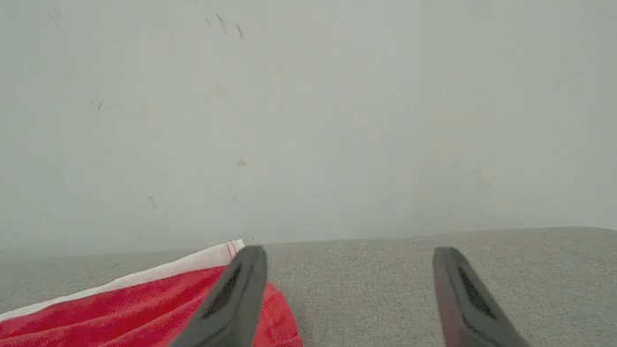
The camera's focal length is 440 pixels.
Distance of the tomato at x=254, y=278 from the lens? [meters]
Not in frame.
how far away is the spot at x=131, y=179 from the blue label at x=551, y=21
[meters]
Not in frame.
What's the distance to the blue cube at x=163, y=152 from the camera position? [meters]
Not in this picture.
